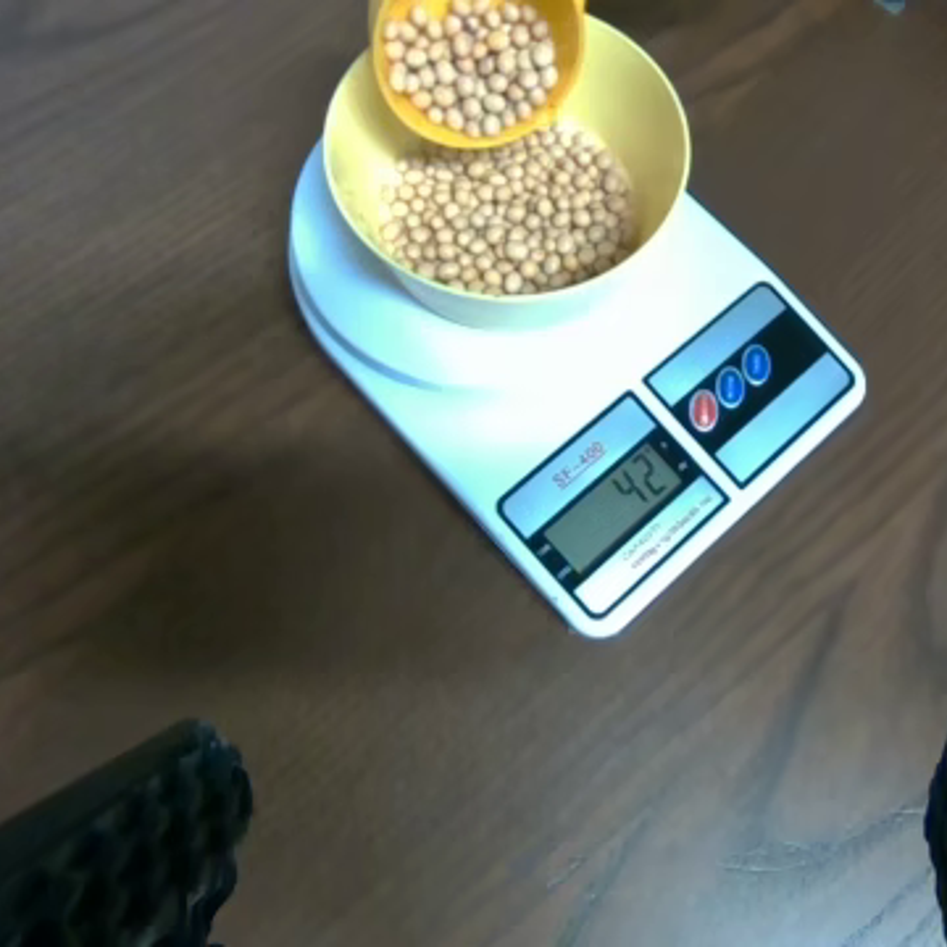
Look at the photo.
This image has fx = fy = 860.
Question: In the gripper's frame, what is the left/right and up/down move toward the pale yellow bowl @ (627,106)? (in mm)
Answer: 11 mm to the right; 55 mm up

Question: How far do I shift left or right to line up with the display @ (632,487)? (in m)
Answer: 0.013 m to the right

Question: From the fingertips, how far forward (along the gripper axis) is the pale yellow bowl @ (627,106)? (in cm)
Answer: 26.8 cm

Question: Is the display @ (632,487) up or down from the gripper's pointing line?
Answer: down

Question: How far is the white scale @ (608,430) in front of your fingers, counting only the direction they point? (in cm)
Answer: 22.1 cm

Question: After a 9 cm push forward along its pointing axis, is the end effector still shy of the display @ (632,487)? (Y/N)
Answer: Y

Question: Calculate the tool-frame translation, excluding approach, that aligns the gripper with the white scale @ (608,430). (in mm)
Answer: 5 mm to the right; 53 mm down

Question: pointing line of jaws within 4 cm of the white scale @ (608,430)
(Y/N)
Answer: N

